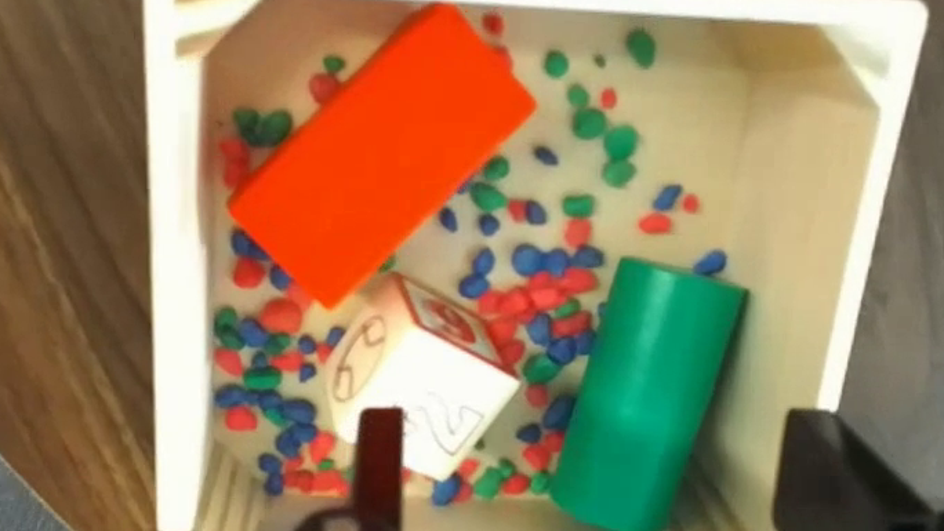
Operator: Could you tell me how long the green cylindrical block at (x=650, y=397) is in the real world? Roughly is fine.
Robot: 64 millimetres
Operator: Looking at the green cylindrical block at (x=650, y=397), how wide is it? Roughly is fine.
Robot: 29 millimetres
